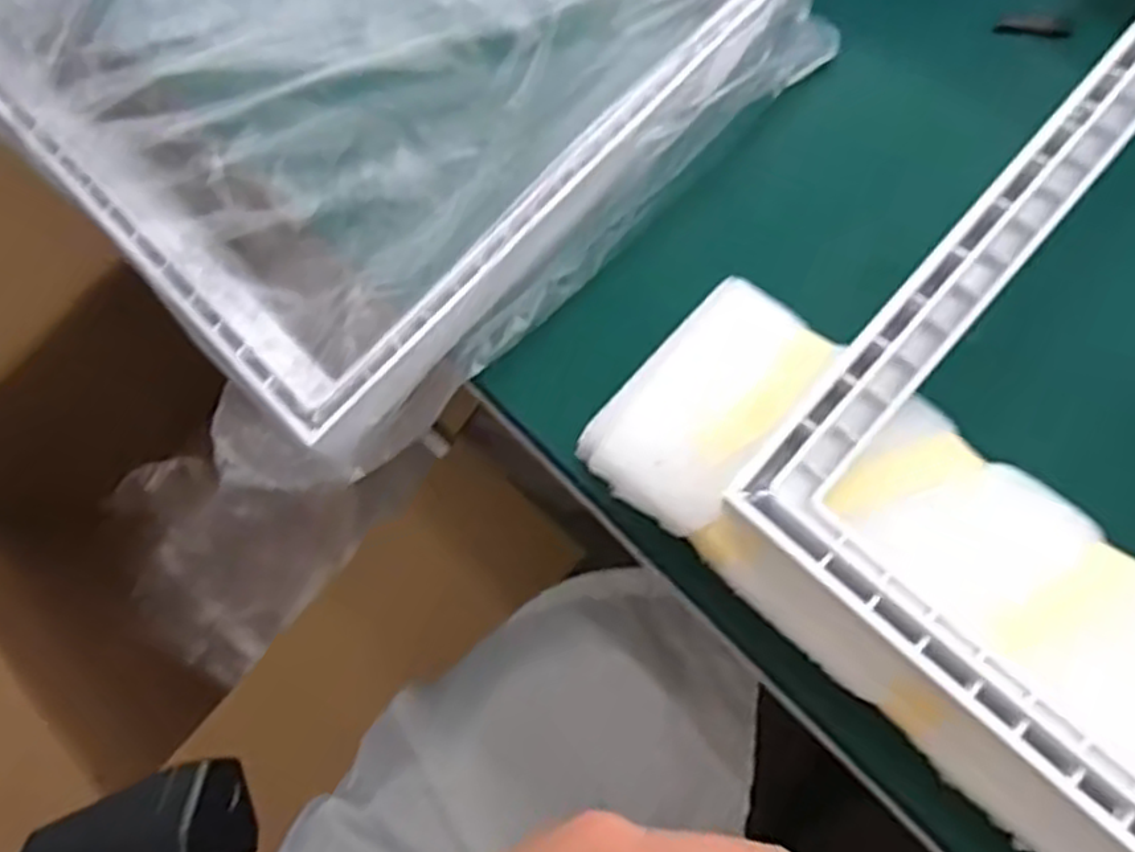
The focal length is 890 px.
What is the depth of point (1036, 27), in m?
0.354
